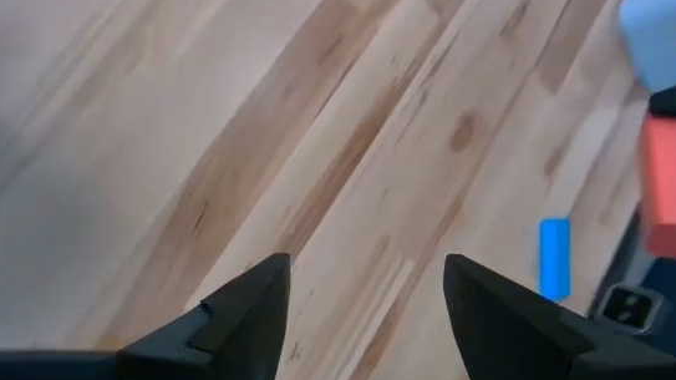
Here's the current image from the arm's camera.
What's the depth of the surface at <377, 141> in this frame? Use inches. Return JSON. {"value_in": 11.8}
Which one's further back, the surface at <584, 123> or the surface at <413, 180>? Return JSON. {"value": "surface at <584, 123>"}
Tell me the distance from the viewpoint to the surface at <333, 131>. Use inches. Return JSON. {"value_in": 11.1}
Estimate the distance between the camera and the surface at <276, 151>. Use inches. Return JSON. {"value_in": 10.4}
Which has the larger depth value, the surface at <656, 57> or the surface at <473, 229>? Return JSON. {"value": "surface at <656, 57>"}
